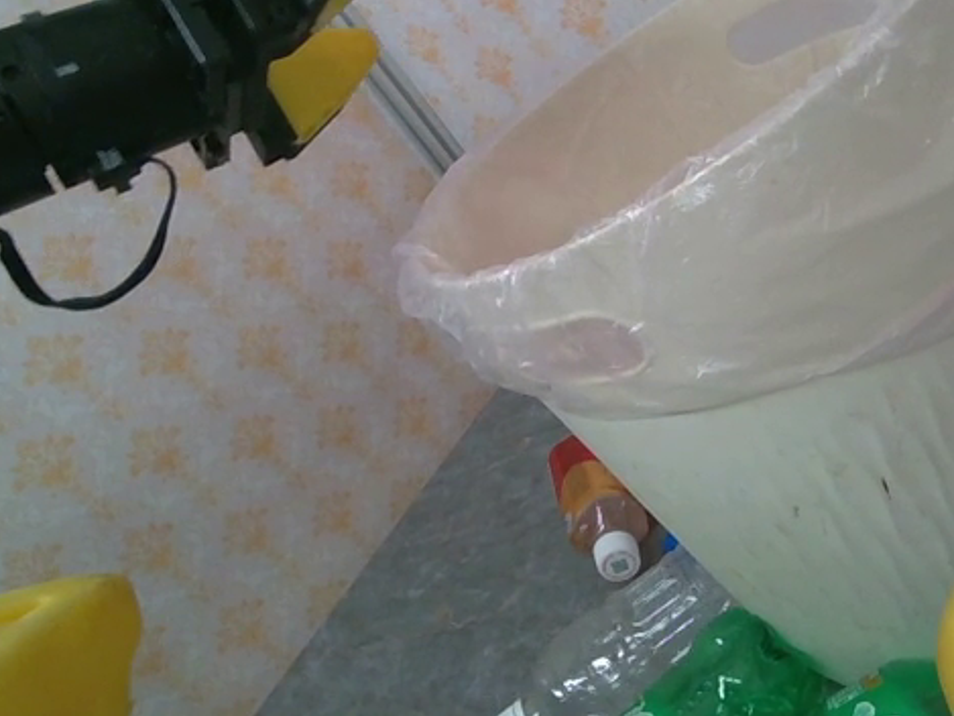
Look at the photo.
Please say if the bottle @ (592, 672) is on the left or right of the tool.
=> From what I can see, right.
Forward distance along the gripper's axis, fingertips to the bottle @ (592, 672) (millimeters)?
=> The bottle @ (592, 672): 259 mm.
